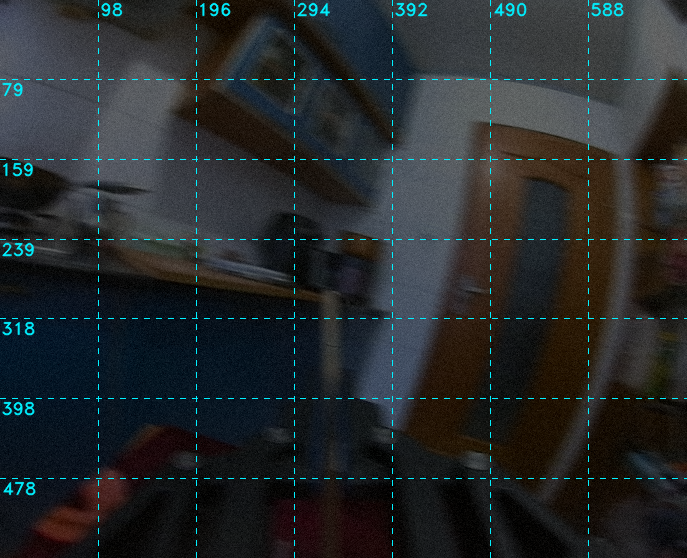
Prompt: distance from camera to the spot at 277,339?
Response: About 857 millimetres from the camera.

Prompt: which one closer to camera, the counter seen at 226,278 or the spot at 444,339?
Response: The counter seen at 226,278 is the nearer one.

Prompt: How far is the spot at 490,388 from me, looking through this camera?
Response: Estimated at 1173 millimetres.

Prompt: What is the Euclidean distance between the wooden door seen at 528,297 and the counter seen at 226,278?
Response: 1230 millimetres

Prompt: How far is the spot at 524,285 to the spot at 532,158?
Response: roughly 662 millimetres

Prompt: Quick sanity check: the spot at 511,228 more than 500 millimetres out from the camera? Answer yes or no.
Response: yes

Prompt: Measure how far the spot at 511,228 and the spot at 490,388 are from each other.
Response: roughly 739 millimetres

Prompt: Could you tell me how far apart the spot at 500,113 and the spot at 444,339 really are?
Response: Around 1315 millimetres, point to point.

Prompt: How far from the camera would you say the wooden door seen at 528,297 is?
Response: I'd say 1162 millimetres.

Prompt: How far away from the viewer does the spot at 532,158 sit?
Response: Estimated at 1202 millimetres.

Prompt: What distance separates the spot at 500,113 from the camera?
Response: The depth is 1345 millimetres.

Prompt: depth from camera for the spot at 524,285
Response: About 1174 millimetres.

